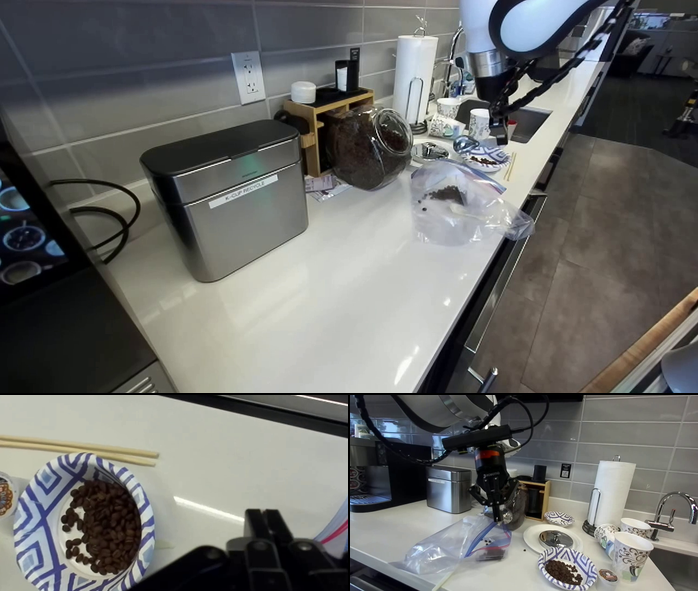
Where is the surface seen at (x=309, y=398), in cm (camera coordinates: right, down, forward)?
(13.2, -9.2, 32.2)

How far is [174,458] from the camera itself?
346 millimetres

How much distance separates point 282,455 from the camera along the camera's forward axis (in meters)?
0.308

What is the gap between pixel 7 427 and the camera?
0.422 meters

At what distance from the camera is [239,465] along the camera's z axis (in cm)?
32.2

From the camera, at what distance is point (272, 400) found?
336 millimetres

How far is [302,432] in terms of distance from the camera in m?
0.302

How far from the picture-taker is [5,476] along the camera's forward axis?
0.360 meters

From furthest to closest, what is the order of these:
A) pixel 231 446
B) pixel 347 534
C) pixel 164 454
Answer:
pixel 164 454, pixel 231 446, pixel 347 534

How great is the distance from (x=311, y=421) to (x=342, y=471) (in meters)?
0.063

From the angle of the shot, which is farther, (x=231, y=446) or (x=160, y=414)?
(x=160, y=414)

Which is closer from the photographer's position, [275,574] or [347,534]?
[275,574]

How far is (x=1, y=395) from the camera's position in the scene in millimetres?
425

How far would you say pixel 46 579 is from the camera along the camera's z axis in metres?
0.356

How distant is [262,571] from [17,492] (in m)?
0.317

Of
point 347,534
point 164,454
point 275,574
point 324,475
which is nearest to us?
point 275,574

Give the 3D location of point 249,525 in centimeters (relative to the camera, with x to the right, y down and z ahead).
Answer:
(3.4, 1.4, 14.9)

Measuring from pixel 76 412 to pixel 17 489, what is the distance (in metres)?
0.104

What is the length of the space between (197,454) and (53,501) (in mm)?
165

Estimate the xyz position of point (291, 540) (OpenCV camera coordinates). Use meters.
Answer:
(0.047, 0.019, 0.132)

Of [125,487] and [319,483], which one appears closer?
[319,483]

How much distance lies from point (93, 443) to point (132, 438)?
4.7cm

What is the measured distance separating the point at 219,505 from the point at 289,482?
69 millimetres
